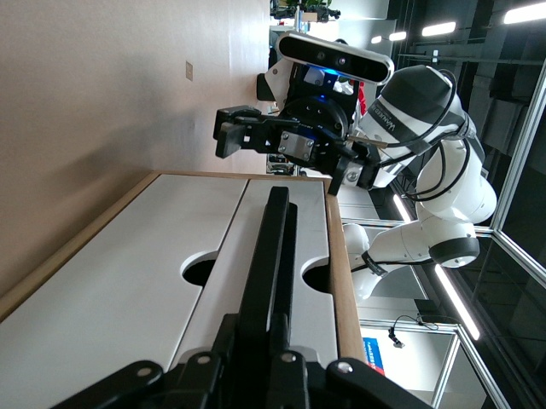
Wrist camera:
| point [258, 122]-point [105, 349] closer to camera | point [105, 349] |
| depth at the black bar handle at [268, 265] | 7 inches |
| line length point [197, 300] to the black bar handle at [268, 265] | 2 inches |
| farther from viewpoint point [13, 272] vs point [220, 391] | point [13, 272] |
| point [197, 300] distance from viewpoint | 8 inches |
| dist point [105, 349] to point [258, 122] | 10 inches |
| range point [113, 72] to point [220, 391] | 11 inches |
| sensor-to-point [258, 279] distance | 6 inches |
